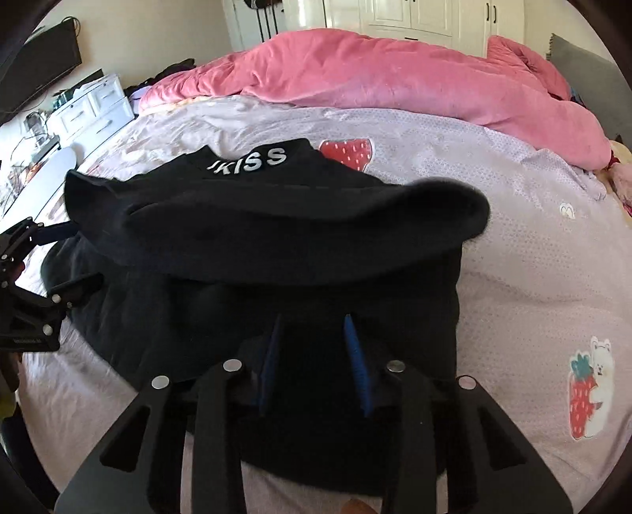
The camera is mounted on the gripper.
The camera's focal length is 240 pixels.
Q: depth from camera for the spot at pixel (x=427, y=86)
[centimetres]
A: 23.2 cm
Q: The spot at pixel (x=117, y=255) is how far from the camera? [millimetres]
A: 151 mm
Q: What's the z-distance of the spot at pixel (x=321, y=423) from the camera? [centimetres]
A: 9.2 cm
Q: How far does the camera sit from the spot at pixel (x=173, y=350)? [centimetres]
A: 11.5 cm
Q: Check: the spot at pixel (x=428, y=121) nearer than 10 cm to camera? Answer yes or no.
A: no
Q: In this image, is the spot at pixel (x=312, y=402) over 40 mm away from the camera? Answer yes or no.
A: yes
